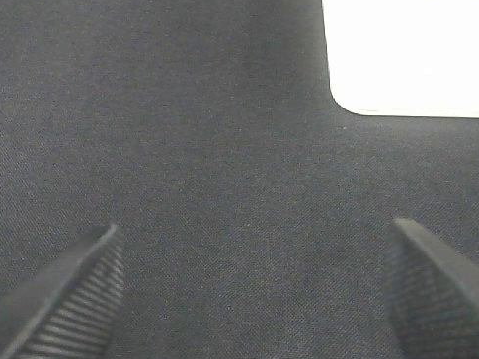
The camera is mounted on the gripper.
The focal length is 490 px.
Looking down the gripper's axis, the fingertips are behind the white basket at (x=442, y=20) by 26.8 cm.
In the camera picture, the jaws need to travel toward the white basket at (x=442, y=20) by going up.
The TCP must translate sideways to align with the white basket at (x=442, y=20), by 14.8 cm to the right.
